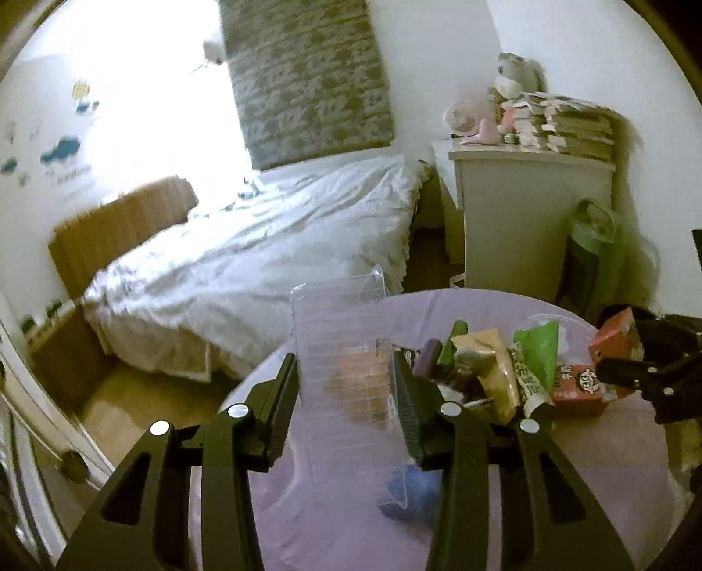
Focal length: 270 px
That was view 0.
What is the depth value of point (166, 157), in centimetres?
208.1 centimeters
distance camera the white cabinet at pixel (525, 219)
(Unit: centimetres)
67.5 centimeters
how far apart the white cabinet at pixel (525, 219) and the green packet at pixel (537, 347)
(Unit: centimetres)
62.5 centimeters
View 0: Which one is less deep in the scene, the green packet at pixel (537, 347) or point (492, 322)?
The green packet at pixel (537, 347)
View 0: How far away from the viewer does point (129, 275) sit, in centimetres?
134.7 centimeters
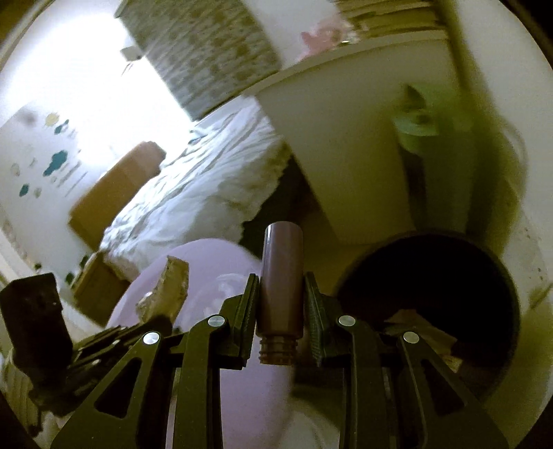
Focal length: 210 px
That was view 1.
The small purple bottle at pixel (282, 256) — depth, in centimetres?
12.9 centimeters
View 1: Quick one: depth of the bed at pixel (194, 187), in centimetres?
99.5 centimeters
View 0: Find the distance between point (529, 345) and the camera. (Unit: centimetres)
25.1 centimeters
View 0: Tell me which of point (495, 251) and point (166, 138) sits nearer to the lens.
Point (495, 251)
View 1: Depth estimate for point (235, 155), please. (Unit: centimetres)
108.9 centimeters
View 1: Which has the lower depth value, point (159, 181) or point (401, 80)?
Point (401, 80)
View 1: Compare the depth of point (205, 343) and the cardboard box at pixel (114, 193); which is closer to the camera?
Point (205, 343)
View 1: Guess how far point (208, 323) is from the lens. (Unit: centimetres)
8.1 centimeters
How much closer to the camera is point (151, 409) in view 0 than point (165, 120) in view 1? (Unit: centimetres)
123.6 centimeters
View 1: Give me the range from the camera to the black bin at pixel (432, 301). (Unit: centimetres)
32.9 centimeters
